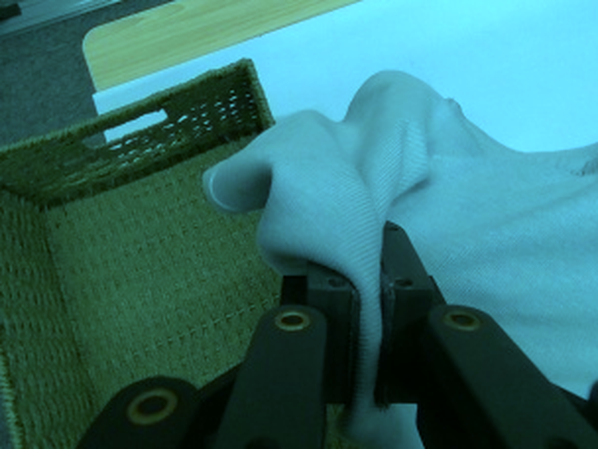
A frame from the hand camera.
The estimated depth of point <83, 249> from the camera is 442 millimetres.
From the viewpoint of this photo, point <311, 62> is 487 millimetres away.
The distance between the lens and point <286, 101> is 477 millimetres.
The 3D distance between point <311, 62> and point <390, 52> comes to 92 millimetres.
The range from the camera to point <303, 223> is 91 millimetres.
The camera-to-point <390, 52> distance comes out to 489 millimetres.
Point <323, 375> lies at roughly 64 millimetres from the camera.
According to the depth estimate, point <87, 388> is 410 millimetres from the camera.
